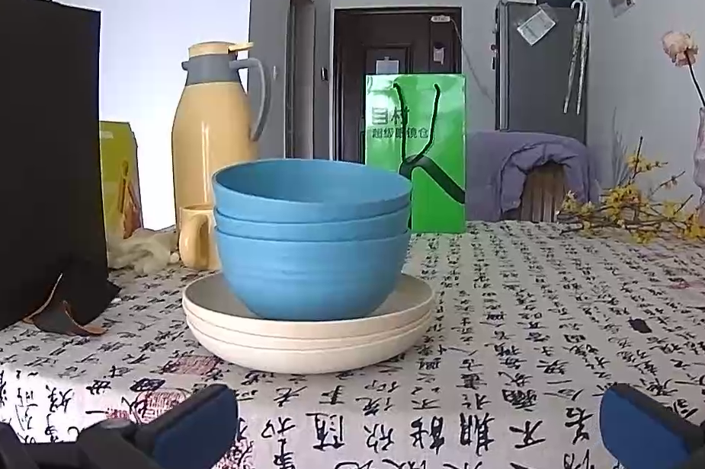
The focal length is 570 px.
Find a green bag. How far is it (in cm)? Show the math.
Location: (412, 114)
Edges: (365, 153), (464, 153)
Size in the image = 464 - 365 = 99 px
True size ≈ 17.1 cm
Depth = focal length × true size / size in the image = 570 × 17.1 / 99 = 98.5 cm
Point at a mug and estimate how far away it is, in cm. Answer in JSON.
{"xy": [196, 245], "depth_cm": 65.1}
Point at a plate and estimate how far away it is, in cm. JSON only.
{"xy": [357, 355], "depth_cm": 37.5}
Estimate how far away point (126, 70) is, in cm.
305.0
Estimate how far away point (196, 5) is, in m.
2.98
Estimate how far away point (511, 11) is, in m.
3.41
